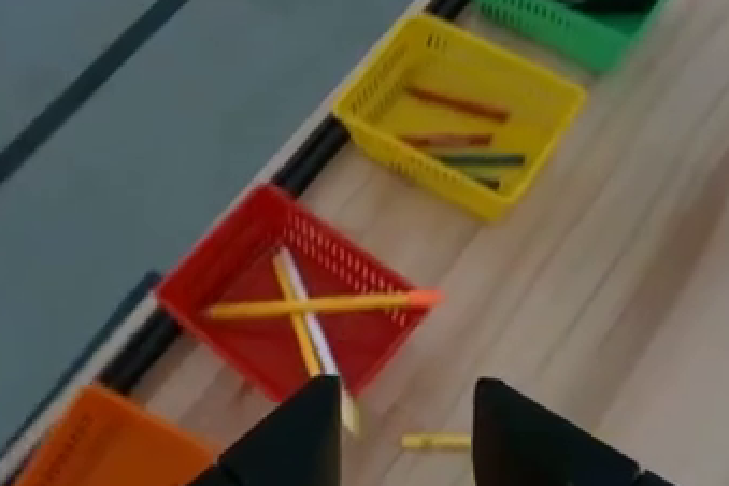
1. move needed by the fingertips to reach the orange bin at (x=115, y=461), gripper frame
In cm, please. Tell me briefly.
17.4cm left, 21.0cm down and 30.7cm forward in the gripper frame.
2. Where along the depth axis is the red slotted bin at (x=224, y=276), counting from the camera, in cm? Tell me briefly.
Roughly 50.0cm from the viewpoint.
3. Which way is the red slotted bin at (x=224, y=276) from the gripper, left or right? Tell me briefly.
It's left for the red slotted bin at (x=224, y=276).
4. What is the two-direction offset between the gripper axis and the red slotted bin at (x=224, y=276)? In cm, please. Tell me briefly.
It's 10.5cm left and 10.2cm down in the gripper's frame.
